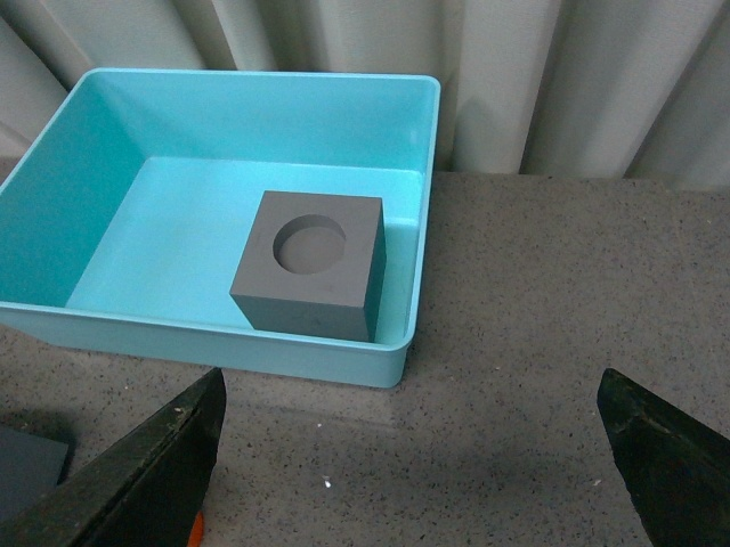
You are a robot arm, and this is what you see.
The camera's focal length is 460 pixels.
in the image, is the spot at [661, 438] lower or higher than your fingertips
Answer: Lower.
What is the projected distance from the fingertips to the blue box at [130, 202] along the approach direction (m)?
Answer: 0.353 metres.
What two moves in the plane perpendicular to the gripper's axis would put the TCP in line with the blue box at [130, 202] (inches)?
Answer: 9.6 inches left, 3.5 inches down.
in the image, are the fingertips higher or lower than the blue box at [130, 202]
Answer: Lower.
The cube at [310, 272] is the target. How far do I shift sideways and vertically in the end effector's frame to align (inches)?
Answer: 1.8 inches left, 3.2 inches down.
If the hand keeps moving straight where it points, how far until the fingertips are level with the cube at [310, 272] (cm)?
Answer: 19.3 centimetres.
